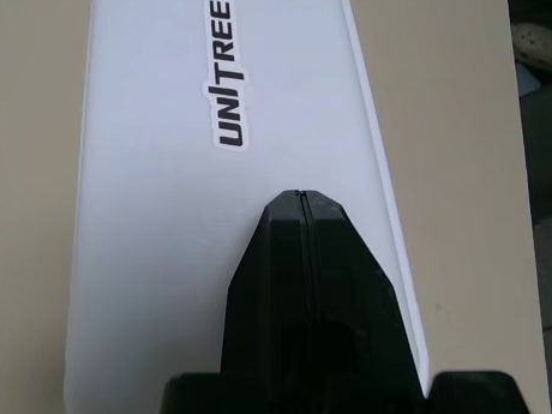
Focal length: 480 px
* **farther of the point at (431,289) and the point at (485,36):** The point at (485,36).
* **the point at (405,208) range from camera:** 0.15 meters.
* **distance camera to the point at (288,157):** 0.13 meters.
